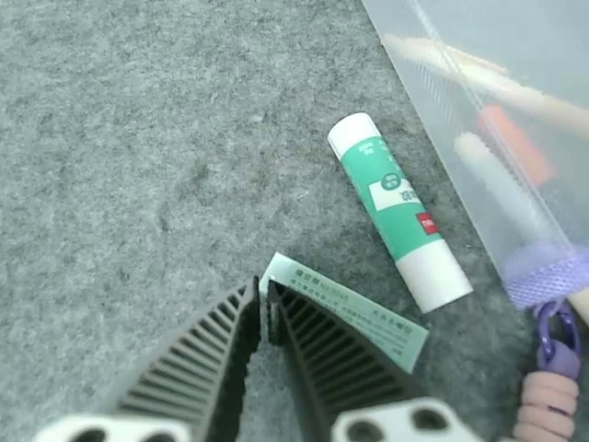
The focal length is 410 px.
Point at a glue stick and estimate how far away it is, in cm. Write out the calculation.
Pixel: (430, 271)
Edge pixels: (343, 118), (448, 302)
Size in the image = sqrt((448 - 343)^2 + (302 - 118)^2) = 212 px
Real size: about 8.0 cm
Depth = focal length * real size / size in the image = 410 * 8.0 / 212 = 15.5 cm
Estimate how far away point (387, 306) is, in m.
0.157
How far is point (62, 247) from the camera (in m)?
0.171
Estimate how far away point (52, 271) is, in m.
0.168
